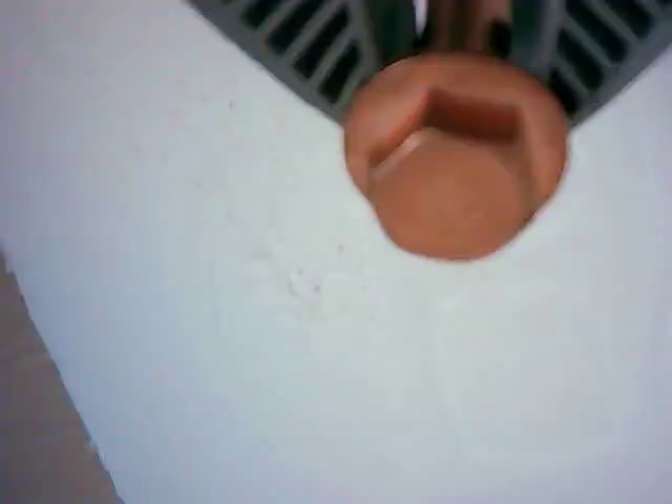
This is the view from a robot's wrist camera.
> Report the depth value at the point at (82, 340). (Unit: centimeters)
about 22.5 centimeters
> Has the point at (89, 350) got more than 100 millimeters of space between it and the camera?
yep
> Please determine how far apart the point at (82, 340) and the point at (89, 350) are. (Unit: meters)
about 0.006 meters
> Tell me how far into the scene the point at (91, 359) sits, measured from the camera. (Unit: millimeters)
about 224 millimeters
